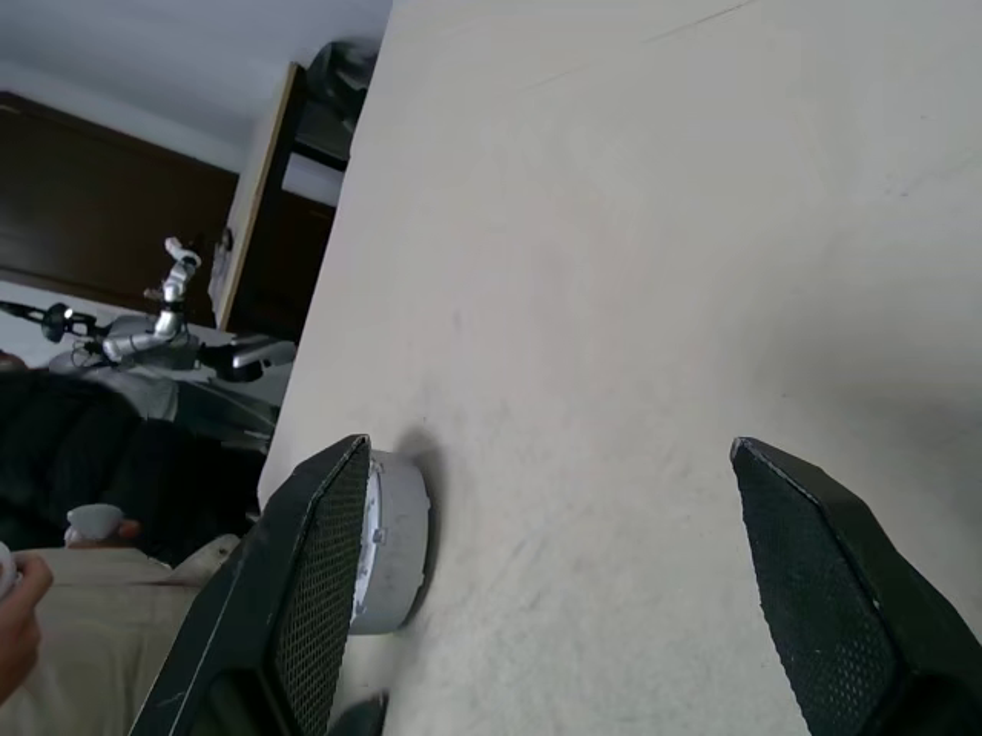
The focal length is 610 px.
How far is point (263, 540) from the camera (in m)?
0.075
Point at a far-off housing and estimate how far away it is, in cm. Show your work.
Position in the image: (384, 535)
Edge pixels: (383, 633), (404, 458)
Apparent span = √((404 - 383)² + (633 - 458)²) = 176 px
Real span ≈ 8.2 cm
Distance from the camera = focal length × real span / apparent span = 610 × 8.2 / 176 = 28.4 cm
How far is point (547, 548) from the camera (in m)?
0.206
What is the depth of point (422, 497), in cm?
28.9
